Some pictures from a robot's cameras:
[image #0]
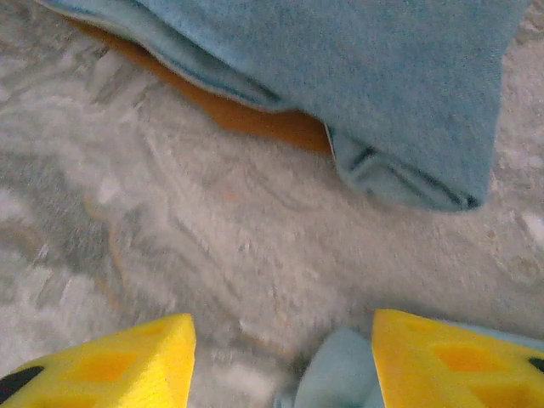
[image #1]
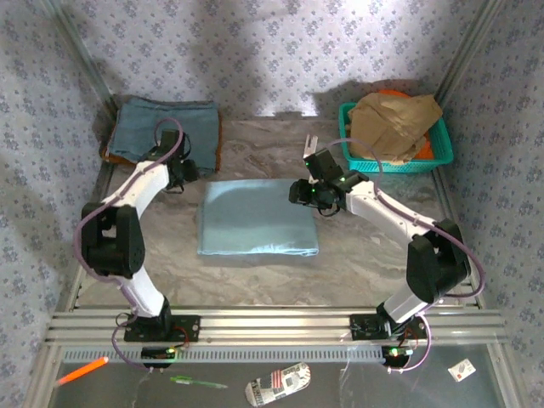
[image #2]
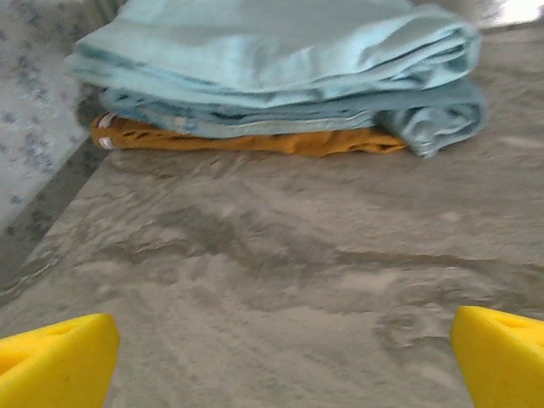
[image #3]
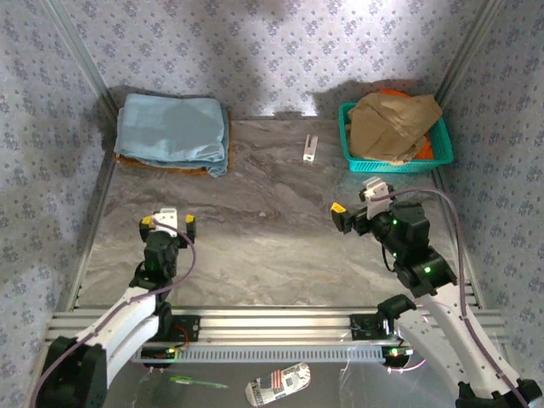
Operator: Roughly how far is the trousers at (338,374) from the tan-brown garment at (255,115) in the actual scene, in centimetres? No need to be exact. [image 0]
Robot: 15cm
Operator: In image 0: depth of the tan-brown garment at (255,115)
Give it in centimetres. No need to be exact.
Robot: 17cm
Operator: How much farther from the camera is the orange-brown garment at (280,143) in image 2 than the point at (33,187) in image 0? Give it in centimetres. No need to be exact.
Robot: 14cm
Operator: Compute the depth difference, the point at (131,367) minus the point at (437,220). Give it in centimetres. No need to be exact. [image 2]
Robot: -4cm
